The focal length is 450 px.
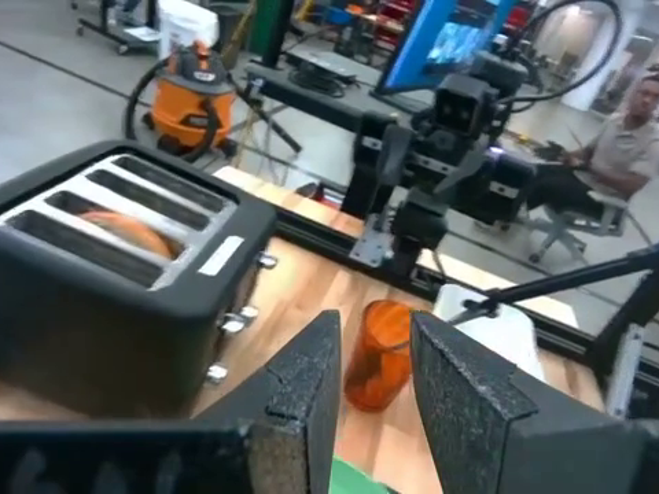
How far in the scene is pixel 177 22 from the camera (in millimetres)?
3427

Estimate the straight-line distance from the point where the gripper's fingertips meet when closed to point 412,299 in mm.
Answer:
650

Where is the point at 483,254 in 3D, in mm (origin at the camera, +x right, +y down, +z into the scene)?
(1004, 50, 2876)

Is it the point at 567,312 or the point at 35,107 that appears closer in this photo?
the point at 567,312

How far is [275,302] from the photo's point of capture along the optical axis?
641mm

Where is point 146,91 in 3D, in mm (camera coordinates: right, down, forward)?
(-1228, -1044, 2995)

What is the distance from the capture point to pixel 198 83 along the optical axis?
2627 millimetres

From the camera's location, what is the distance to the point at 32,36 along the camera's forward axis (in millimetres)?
3516

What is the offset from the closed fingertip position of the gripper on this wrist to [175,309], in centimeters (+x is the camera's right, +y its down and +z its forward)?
(-13.1, 2.8, 23.6)

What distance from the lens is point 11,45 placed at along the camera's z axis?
324.9 cm

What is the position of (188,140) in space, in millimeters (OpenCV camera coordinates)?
(-838, -633, 2664)

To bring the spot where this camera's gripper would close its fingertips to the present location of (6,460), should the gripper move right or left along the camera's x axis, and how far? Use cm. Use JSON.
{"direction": "left", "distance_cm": 3.8}

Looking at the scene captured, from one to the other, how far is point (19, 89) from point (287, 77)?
2497 mm

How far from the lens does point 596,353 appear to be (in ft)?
2.358

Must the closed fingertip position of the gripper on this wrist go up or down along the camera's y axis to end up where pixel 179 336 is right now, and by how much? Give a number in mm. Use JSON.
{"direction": "down", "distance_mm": 51}

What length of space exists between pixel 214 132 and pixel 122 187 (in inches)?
89.70

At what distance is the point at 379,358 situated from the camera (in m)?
0.485

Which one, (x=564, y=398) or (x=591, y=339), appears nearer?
(x=564, y=398)

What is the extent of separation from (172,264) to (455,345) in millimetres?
356

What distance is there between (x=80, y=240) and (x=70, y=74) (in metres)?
3.448

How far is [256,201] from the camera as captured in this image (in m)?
0.522

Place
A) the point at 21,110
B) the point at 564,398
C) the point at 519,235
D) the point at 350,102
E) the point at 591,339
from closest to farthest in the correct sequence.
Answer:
the point at 564,398 → the point at 591,339 → the point at 350,102 → the point at 21,110 → the point at 519,235

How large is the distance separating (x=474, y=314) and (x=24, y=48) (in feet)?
12.787

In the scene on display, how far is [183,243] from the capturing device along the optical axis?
427 mm

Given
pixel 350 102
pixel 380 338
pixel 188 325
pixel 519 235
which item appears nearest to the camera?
pixel 188 325

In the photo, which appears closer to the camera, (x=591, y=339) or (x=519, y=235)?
(x=591, y=339)

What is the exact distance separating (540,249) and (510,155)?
309.8 cm
